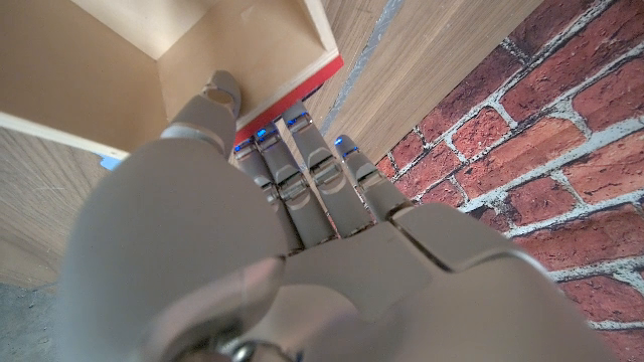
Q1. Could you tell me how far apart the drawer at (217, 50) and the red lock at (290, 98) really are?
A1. 5.5 cm

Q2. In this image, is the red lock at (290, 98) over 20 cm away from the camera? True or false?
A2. False

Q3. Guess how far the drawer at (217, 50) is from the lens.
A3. 13.2 cm

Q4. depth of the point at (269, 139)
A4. 12.2 cm

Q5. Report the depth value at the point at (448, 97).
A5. 44.7 cm

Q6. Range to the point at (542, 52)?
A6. 33.1 cm

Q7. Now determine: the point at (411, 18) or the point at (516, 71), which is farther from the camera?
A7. The point at (516, 71)

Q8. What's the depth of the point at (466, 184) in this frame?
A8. 45.6 cm

